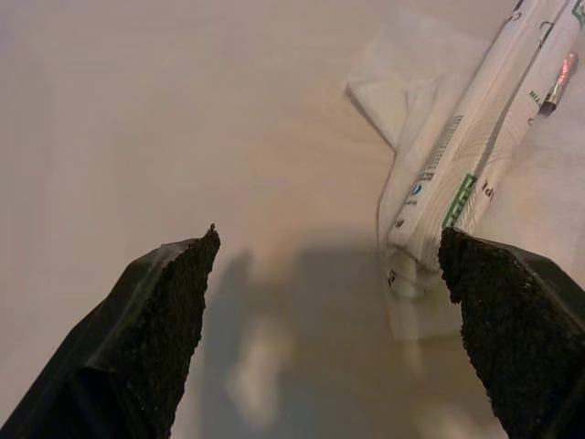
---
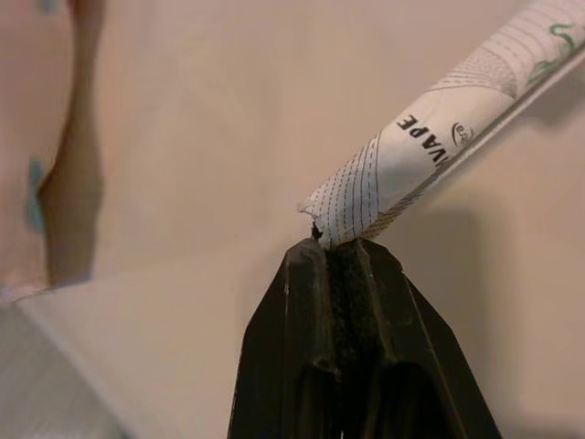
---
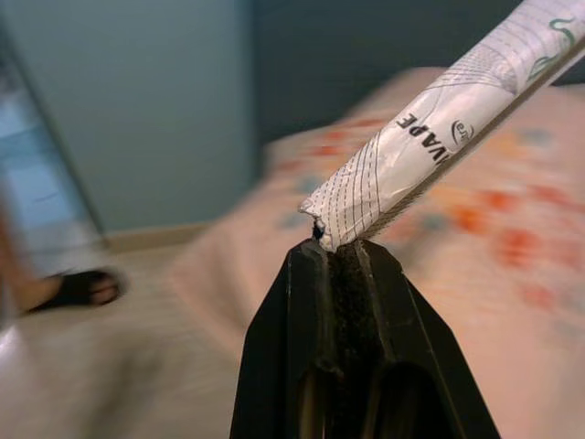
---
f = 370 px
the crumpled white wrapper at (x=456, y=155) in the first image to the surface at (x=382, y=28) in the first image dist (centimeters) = 8.0
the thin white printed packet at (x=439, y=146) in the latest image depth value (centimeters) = 9.5
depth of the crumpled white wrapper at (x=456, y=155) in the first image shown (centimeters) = 12.4
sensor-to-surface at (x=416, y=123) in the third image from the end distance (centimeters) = 14.3
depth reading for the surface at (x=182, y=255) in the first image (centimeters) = 8.3
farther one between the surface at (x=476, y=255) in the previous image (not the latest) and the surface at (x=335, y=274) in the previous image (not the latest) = surface at (x=476, y=255) in the previous image (not the latest)
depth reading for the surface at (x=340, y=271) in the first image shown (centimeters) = 13.1
